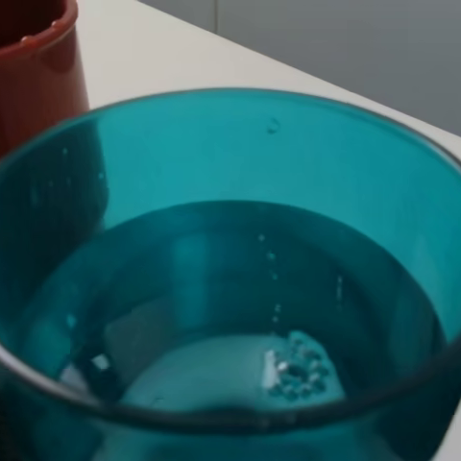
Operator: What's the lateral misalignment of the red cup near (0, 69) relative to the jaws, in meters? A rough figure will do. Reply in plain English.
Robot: The horizontal offset in the image from the tool tip to the red cup near (0, 69) is 0.06 meters left.
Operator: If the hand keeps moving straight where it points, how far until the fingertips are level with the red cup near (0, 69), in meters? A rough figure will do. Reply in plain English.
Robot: The approach depth from the fingertips to the red cup near (0, 69) is about 0.05 meters.
